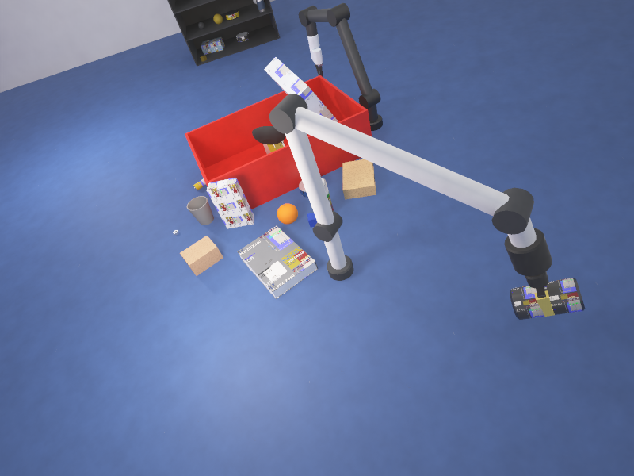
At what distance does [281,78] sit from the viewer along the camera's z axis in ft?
4.530

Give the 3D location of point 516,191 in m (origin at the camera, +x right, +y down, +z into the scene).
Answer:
(0.340, -0.079, 0.688)

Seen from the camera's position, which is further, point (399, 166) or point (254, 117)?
point (254, 117)

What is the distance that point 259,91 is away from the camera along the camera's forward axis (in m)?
2.102

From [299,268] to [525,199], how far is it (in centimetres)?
62.9

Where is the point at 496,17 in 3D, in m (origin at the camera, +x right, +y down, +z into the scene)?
(0.915, -1.121, 2.058)

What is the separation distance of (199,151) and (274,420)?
1.129 metres

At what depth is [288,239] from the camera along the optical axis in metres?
1.229

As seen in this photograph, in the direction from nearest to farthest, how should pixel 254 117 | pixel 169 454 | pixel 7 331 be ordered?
pixel 169 454
pixel 7 331
pixel 254 117

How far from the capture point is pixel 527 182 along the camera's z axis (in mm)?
1214

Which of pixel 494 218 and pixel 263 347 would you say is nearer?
pixel 494 218

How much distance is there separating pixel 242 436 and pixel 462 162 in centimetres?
105.1

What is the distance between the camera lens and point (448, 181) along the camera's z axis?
0.703 metres

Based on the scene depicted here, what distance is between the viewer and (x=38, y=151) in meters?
2.231

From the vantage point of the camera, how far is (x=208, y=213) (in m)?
1.401

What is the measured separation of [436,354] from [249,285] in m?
0.556

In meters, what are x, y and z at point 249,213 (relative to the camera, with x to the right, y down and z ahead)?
(-0.226, -0.081, 1.345)

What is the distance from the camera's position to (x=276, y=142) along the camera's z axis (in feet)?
4.798

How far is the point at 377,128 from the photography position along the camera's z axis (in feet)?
5.213

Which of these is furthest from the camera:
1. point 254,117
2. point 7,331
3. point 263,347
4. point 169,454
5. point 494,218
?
point 254,117

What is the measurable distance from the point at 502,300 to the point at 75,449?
3.518 ft

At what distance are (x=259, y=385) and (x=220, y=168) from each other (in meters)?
0.982
